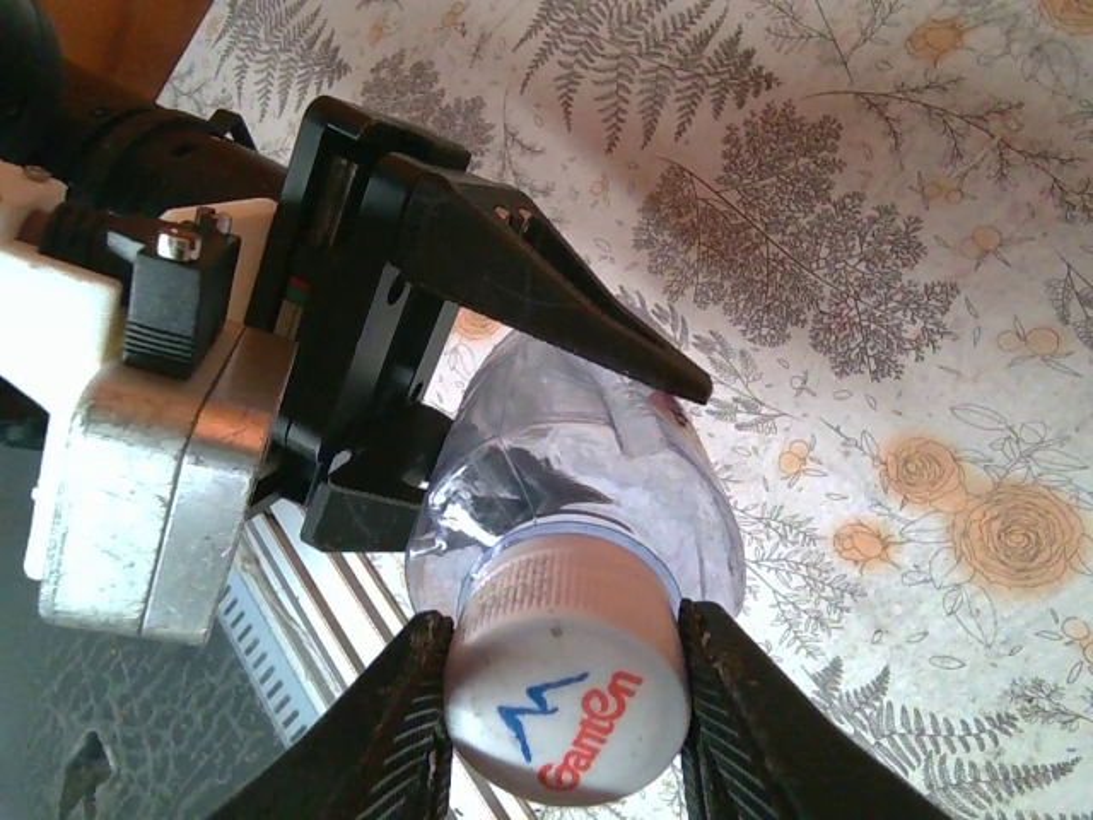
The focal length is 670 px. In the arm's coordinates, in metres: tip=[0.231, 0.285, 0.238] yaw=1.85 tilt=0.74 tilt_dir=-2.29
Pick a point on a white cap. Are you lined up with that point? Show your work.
White cap: at (564, 667)
Going straight down, the gripper lands at: (562, 638)
Error right in the image: about 0.007 m
Error up in the image: about -0.001 m
Image right, in the arm's axes = (cos(yaw), sin(yaw)) = (cos(1.85), sin(1.85)) = (-0.276, 0.961)
Image up, in the arm's axes = (-sin(yaw), cos(yaw)) = (-0.961, -0.276)
Move = error right * image right + error up * image up = 0.007 * (-0.276, 0.961) + (-0.001) * (-0.961, -0.276) = (-0.001, 0.007) m
Goal = tip + move = (0.231, 0.285) + (-0.001, 0.007) = (0.230, 0.292) m
Length of the move = sqrt((-0.001)^2 + 0.007^2) = 0.007 m
Lined up (within 0.02 m)? 0.007 < 0.02, so yes
